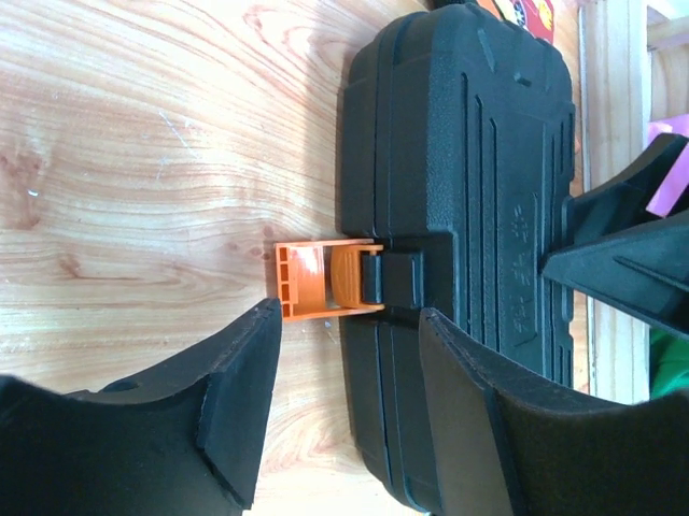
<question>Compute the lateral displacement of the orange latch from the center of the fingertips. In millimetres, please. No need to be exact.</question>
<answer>left: 20</answer>
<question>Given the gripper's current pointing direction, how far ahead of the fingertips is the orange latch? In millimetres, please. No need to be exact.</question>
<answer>33</answer>
